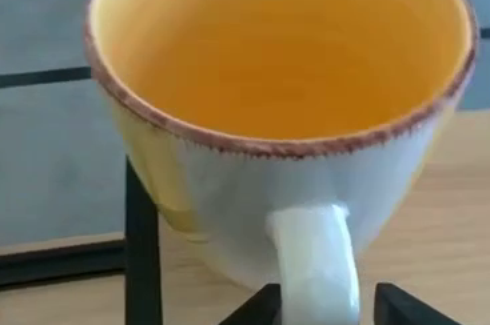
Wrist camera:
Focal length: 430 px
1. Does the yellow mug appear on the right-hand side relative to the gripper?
No
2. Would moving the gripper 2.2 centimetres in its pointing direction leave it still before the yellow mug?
Yes
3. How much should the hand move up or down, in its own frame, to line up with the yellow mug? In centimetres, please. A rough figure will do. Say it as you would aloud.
Up by five centimetres
